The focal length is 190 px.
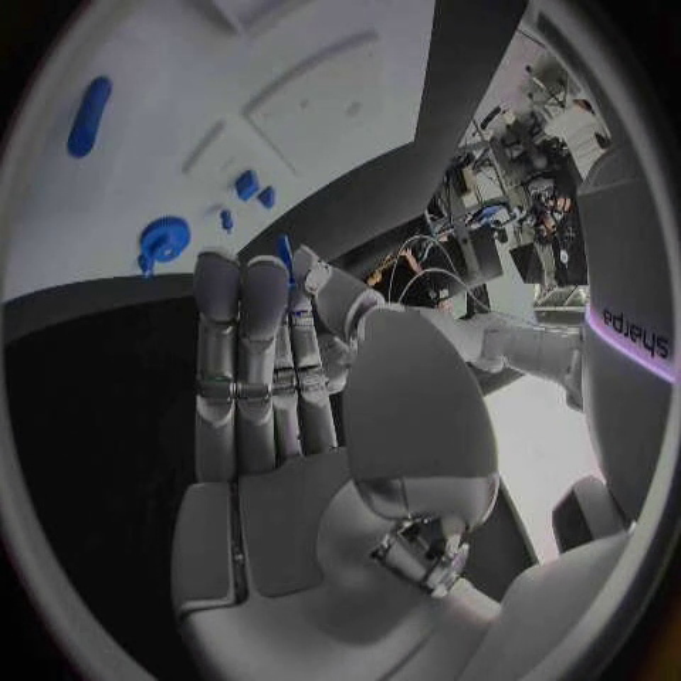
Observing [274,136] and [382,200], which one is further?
[382,200]

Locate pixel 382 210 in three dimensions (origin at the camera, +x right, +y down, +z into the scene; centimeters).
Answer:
(11.7, -25.4, 42.1)

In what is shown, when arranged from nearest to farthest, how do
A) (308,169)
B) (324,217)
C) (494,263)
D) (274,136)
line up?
(274,136) → (308,169) → (324,217) → (494,263)

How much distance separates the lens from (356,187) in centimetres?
28.4

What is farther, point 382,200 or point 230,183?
point 382,200

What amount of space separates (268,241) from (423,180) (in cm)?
33.8

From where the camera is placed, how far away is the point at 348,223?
1.365 ft

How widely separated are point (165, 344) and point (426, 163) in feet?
2.689

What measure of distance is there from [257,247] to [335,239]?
22.7 centimetres

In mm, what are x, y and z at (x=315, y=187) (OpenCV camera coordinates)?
(-28, -173, 239)

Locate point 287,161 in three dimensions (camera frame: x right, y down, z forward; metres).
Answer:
(-0.051, -0.152, 0.164)

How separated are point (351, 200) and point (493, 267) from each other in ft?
3.857

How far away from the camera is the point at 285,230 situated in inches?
12.57

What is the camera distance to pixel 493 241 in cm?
90.0

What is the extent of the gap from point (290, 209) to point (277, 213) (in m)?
0.021

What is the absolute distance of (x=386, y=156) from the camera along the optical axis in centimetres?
22.5

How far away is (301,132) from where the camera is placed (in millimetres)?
136

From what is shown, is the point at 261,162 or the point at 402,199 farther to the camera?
the point at 402,199

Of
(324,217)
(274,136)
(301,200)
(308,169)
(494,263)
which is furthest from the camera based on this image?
(494,263)

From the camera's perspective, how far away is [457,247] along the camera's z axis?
3.320 feet

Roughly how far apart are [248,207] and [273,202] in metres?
0.042

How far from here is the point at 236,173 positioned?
14.5 centimetres

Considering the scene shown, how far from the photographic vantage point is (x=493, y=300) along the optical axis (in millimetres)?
2540
